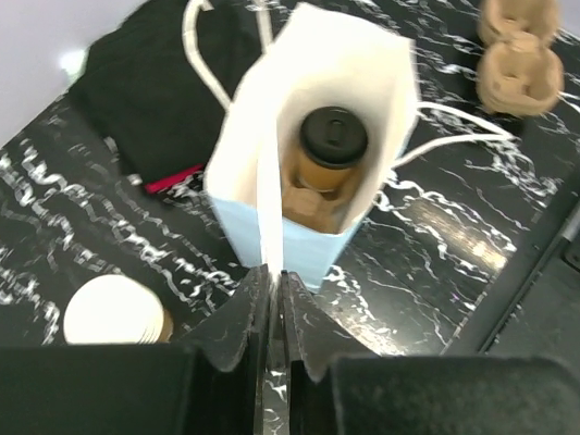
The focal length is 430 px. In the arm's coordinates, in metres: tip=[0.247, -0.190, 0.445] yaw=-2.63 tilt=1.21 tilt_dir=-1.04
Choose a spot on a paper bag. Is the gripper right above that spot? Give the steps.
Paper bag: at (244, 149)
Spot straight below the gripper: (290, 350)
Gap right in the image ≈ -0.044 m
Gap up in the image ≈ 0.175 m
Image right, in the arm's axes = (cos(yaw), sin(yaw)) = (cos(-2.63), sin(-2.63)) = (-0.872, -0.490)
Image up, in the arm's axes = (-sin(yaw), cos(yaw)) = (0.490, -0.872)
Move = gap right × image right + gap up × image up = -0.044 × (-0.872, -0.490) + 0.175 × (0.490, -0.872) = (0.124, -0.131) m
New position = tip + move = (0.247, -0.190) + (0.124, -0.131) = (0.371, -0.321) m
Distance to move = √(0.124² + (-0.131)²) = 0.180 m
Lined up (within 0.02 m)? 0.180 ≥ 0.02, so no
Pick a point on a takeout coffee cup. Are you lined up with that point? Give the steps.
Takeout coffee cup: at (333, 138)
Spot straight below the gripper: (290, 350)
Gap right in the image ≈ 0.051 m
Gap up in the image ≈ 0.235 m
Image right, in the arm's axes = (cos(yaw), sin(yaw)) = (cos(-2.63), sin(-2.63)) = (-0.872, -0.490)
Image up, in the arm's axes = (-sin(yaw), cos(yaw)) = (0.490, -0.872)
Move = gap right × image right + gap up × image up = 0.051 × (-0.872, -0.490) + 0.235 × (0.490, -0.872) = (0.071, -0.230) m
New position = tip + move = (0.247, -0.190) + (0.071, -0.230) = (0.318, -0.420) m
Distance to move = √(0.071² + (-0.230)²) = 0.241 m
Lined up (within 0.02 m)? 0.241 ≥ 0.02, so no
